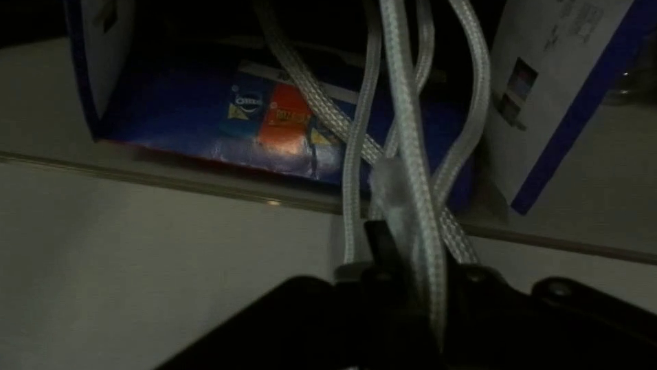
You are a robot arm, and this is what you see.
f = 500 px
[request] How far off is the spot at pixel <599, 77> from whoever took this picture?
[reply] Around 23.7 centimeters.
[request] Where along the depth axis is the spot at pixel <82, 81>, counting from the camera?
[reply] It's 26.7 centimeters away.
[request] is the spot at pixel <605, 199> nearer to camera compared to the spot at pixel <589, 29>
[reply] No.
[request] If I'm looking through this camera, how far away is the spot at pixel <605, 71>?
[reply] 23.4 centimeters, roughly.
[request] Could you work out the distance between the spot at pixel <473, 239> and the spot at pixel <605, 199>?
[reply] roughly 11.2 centimeters
